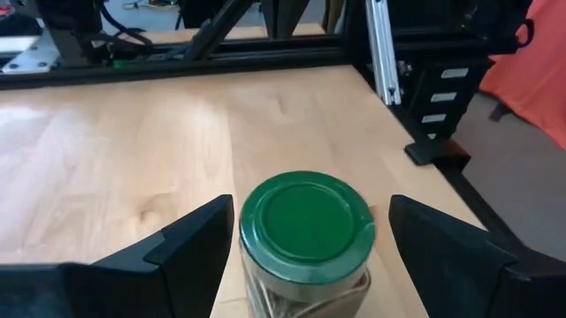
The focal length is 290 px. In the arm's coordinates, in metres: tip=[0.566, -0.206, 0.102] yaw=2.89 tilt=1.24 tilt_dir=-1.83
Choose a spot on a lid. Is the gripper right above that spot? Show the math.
Lid: at (307, 229)
Going straight down, the gripper lands at: (311, 211)
Gap right in the image: about -0.003 m
Gap up in the image: about -0.016 m
Image right, in the arm's axes = (cos(yaw), sin(yaw)) = (cos(2.89), sin(2.89)) = (-0.969, 0.249)
Image up, in the arm's axes = (-sin(yaw), cos(yaw)) = (-0.249, -0.969)
Move = gap right * image right + gap up * image up = -0.003 * (-0.969, 0.249) + (-0.016) * (-0.249, -0.969) = (0.007, 0.015) m
Goal = tip + move = (0.566, -0.206) + (0.007, 0.015) = (0.573, -0.191) m
Distance to move = sqrt(0.007^2 + 0.015^2) = 0.017 m
Lined up (within 0.02 m)? 0.017 < 0.02, so yes
